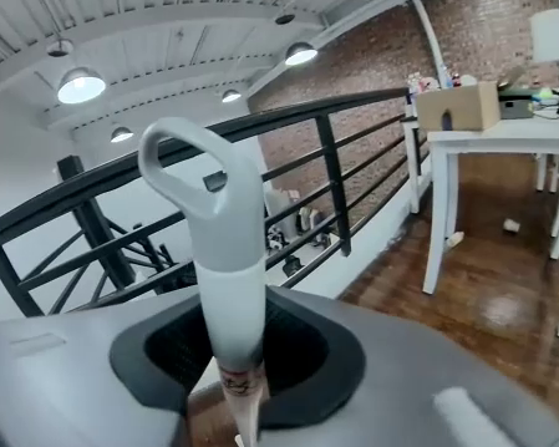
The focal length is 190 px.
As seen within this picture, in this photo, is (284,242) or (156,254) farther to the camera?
(284,242)

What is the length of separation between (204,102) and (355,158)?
4.91 m

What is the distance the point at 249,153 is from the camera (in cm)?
653.6

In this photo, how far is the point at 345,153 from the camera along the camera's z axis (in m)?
4.24

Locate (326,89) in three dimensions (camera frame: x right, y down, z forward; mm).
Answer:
(1202, -2980, 3635)

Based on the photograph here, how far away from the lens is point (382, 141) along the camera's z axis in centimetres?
338.6

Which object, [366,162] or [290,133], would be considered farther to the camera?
[290,133]

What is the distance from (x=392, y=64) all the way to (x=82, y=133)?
760.1 cm

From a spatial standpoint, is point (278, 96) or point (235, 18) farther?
point (278, 96)

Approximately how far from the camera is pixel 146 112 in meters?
4.04

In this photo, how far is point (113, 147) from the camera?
148.17 inches

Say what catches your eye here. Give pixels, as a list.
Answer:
- white brush handle (218, 252)

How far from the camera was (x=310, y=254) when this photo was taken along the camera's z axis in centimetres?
587.2

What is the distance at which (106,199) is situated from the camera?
12.881 feet

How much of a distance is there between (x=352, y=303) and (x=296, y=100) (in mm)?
5038

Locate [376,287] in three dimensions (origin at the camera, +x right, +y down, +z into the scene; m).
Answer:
(0.552, 0.366, 1.044)

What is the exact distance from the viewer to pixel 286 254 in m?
0.88

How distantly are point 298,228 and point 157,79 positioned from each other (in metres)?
6.22
